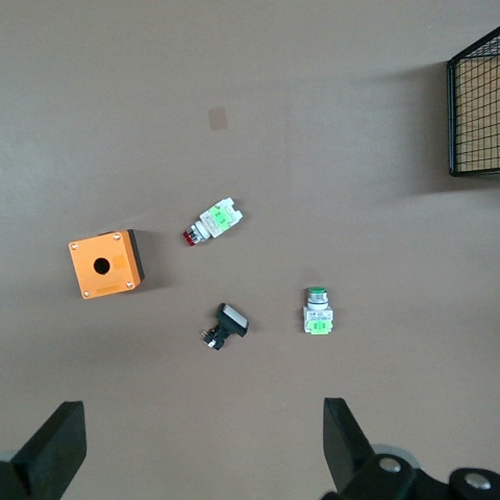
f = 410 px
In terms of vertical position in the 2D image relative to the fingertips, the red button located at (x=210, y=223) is further up.
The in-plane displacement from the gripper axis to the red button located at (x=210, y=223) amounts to 0.8in to the left and 2.8in up.
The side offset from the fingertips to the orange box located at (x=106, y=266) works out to 6.2in to the left.
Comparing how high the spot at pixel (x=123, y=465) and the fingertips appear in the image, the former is lower.
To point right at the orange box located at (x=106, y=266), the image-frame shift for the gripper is up.
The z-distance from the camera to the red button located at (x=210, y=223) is 21.7in.
